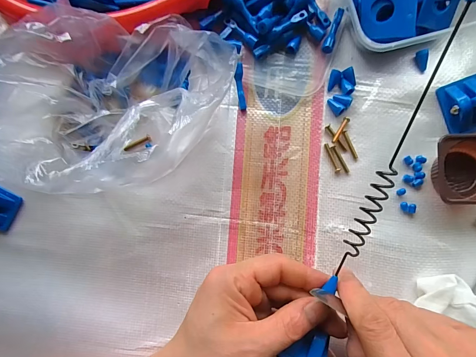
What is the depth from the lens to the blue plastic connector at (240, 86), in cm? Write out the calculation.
Edges: (237, 63), (242, 111)
Real size parallel to the image plane ≈ 4.3 cm
Apparent size = √((242 − 237)² + (111 − 63)²) = 48 px
Focal length ≈ 300 px
Depth = focal length × real size / apparent size = 300 × 4.3 / 48 = 26.9 cm
